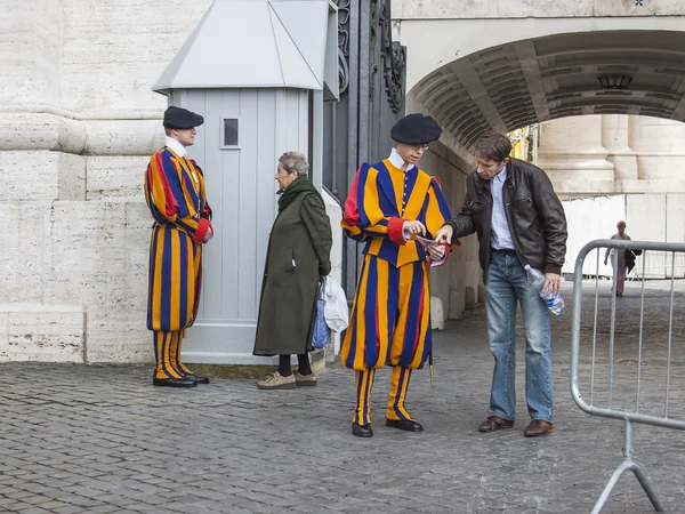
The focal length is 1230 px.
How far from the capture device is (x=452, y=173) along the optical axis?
61.5 ft

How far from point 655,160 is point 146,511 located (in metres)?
38.0

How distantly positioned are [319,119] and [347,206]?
2815 mm

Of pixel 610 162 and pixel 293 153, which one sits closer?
pixel 293 153

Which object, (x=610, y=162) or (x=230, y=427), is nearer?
(x=230, y=427)

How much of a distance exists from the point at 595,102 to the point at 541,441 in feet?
51.3

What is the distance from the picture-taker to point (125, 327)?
30.7 feet

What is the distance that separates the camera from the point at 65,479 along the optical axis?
5461mm

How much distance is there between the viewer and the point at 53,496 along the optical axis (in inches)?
203

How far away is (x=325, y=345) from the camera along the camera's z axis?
8750 millimetres

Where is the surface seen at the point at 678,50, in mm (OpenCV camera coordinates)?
(4106, -2517, 15047)

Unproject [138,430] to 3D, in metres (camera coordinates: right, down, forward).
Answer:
(-1.10, 0.93, 6.63)

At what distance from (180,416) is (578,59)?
34.7 feet

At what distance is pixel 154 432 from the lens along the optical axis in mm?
6574

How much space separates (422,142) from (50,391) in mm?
3018

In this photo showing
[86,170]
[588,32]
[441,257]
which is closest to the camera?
[441,257]

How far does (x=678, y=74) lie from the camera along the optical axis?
17.1 meters

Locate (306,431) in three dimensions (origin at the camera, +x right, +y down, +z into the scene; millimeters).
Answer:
(-196, 950, 6727)

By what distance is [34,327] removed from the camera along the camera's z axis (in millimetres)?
9336

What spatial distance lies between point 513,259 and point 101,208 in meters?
3.86

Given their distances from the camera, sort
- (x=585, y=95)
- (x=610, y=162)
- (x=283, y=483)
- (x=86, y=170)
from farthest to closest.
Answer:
(x=610, y=162)
(x=585, y=95)
(x=86, y=170)
(x=283, y=483)

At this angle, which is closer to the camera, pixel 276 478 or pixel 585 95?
pixel 276 478

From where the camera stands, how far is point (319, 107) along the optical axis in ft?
30.8
